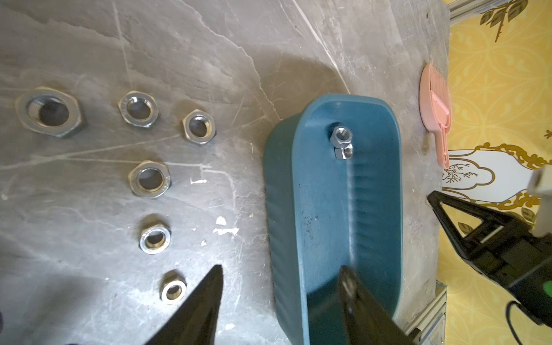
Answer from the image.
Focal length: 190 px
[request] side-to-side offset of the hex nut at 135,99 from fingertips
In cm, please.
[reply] 9.6cm to the left
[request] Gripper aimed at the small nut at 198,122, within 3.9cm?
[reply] no
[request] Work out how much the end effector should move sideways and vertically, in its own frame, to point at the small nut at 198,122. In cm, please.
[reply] 6.5cm to the left; 4.7cm up
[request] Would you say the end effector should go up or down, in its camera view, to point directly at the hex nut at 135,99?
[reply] up
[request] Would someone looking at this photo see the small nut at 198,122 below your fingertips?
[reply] no
